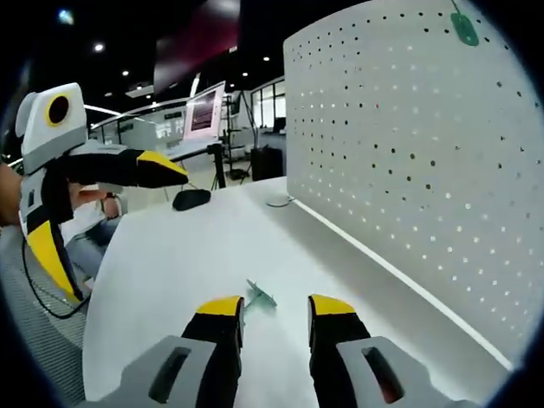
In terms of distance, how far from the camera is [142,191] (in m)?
2.783

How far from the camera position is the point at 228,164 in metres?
3.959

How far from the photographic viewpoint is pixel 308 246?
0.267 meters

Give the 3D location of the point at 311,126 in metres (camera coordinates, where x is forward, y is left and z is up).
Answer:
(0.291, -0.067, 0.135)

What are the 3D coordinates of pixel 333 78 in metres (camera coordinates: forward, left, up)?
(0.214, -0.089, 0.187)

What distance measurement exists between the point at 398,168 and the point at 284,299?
0.647ft

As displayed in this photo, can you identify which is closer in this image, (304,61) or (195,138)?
(304,61)

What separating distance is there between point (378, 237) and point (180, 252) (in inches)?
11.65

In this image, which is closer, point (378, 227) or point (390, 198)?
point (390, 198)

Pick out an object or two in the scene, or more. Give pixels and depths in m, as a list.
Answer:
- white table [169, 266]: 0.229 m
- green hook [257, 294]: 0.188 m

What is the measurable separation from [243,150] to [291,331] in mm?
4399

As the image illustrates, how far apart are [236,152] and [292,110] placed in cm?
413.0

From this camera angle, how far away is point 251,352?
0.125m

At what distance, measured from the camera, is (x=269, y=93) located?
15.726 feet

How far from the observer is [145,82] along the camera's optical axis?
3159mm

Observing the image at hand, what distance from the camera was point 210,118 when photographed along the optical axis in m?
0.635

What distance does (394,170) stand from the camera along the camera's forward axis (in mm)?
175

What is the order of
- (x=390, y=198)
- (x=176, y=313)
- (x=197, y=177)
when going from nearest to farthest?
(x=176, y=313) < (x=390, y=198) < (x=197, y=177)
